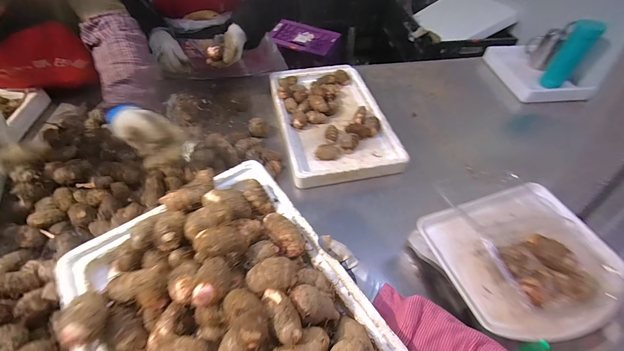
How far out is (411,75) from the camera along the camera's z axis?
103.8cm

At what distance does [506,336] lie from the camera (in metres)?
0.408

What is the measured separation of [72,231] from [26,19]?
0.522m

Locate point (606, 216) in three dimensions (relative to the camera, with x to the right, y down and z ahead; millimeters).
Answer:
(638, 89, 622)

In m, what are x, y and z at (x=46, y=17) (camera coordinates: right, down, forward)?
(-0.640, -0.381, 0.679)

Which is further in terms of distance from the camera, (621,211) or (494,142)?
(494,142)

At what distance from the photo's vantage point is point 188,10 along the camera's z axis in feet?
2.769

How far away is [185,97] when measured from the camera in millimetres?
937

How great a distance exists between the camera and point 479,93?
1229 mm

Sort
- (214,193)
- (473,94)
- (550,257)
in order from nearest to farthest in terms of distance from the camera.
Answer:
(214,193)
(550,257)
(473,94)

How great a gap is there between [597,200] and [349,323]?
2.168 feet

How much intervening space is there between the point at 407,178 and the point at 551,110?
583 millimetres

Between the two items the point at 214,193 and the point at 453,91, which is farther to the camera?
the point at 453,91

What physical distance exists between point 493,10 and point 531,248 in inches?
62.85

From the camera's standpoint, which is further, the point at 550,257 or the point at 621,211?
the point at 621,211

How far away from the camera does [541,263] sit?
0.473 meters

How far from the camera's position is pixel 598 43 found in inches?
35.81

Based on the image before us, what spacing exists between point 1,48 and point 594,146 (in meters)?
1.563

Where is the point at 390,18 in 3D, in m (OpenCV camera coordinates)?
(0.461, -0.928, 1.685)

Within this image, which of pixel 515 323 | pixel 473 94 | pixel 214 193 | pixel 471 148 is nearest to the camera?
pixel 214 193

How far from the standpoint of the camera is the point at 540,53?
4.046 feet

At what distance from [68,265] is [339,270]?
345mm

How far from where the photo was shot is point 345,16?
186.2 cm
